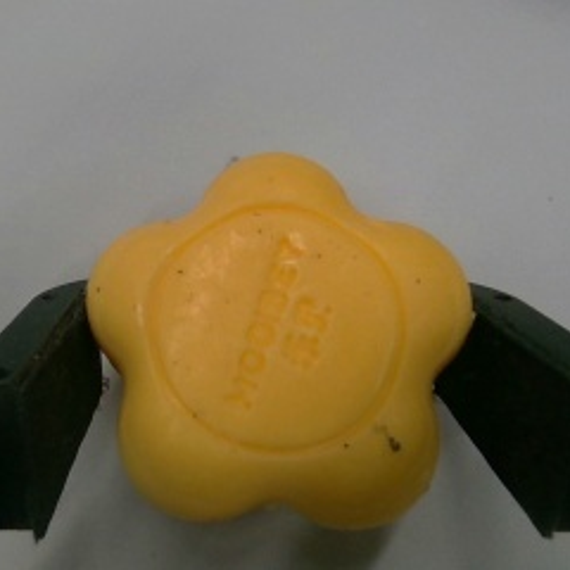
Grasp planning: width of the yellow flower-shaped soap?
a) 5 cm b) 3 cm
a
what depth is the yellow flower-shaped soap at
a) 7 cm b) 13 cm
a
